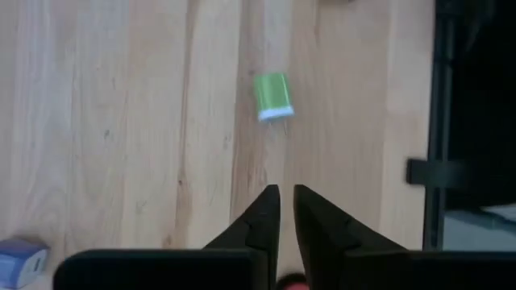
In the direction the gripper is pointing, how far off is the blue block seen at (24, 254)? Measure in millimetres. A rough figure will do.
Roughly 66mm.
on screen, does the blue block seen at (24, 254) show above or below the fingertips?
Below.
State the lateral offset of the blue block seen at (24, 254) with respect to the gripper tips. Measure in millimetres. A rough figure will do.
196mm left.
